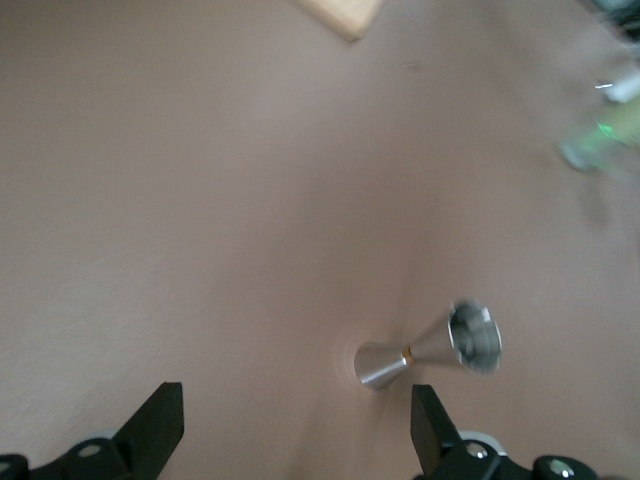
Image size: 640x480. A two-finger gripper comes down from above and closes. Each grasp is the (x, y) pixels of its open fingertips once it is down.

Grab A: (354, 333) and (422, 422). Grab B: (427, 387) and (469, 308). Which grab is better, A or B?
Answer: B

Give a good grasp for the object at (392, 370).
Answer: [[433, 295], [465, 392]]

